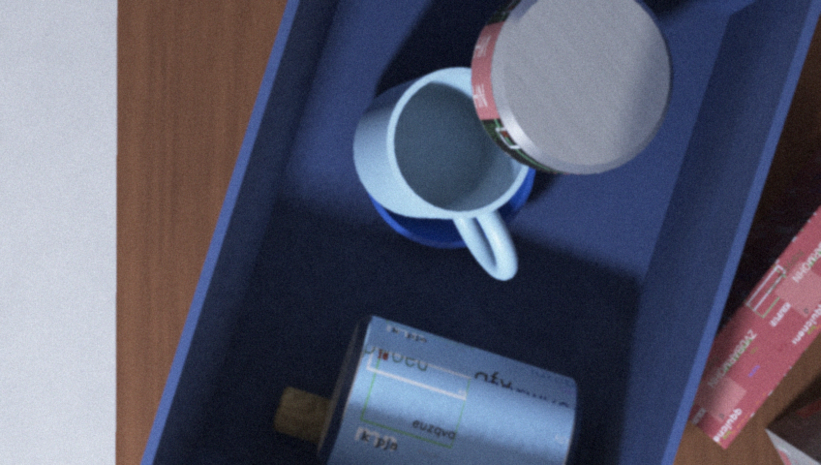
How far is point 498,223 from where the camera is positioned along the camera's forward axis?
65.1 centimetres

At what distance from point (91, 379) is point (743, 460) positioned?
76.4 cm

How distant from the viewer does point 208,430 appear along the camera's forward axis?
0.733m

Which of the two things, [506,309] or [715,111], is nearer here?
[715,111]

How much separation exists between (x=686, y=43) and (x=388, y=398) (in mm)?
244

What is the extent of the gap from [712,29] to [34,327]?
0.814 metres

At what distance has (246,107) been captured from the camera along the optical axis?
28.82 inches

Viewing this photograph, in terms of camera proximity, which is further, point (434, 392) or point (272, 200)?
point (272, 200)

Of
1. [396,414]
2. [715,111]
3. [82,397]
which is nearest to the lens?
[396,414]

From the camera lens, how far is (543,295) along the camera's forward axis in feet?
2.400

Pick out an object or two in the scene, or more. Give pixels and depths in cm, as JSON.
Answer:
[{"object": "mug", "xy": [440, 163], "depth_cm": 71.0}]

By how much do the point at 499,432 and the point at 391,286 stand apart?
0.119 metres

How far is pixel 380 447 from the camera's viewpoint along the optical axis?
0.643m

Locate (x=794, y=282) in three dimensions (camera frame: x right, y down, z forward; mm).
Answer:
(173, 23, 647)

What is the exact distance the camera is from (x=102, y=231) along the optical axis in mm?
1336

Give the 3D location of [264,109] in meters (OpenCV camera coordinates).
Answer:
(-0.057, -0.048, 0.563)

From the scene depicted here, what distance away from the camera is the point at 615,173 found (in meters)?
0.730

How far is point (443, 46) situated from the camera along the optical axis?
0.728m
